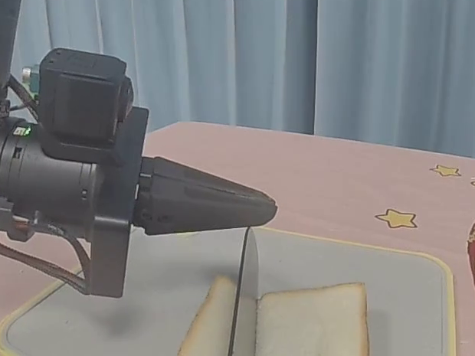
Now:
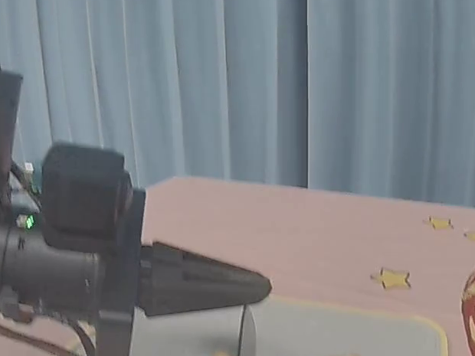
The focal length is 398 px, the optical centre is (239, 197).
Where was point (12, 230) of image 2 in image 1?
[8, 139]
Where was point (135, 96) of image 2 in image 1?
[141, 46]
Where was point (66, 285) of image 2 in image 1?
[63, 196]
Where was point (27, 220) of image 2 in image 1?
[24, 130]
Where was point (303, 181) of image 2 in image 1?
[310, 130]
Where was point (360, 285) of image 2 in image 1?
[365, 223]
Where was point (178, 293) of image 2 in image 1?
[179, 208]
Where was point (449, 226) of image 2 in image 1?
[456, 174]
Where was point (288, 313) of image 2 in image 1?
[291, 243]
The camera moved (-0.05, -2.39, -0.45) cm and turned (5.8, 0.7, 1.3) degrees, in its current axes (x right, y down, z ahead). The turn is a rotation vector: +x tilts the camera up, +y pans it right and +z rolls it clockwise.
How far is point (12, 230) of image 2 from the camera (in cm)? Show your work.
In image 1: (8, 139)
Lens distortion: too large to triangulate
Depth ≈ 17.4 cm
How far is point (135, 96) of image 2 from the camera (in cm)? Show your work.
In image 1: (141, 46)
Lens distortion: too large to triangulate
Depth ≈ 133.7 cm
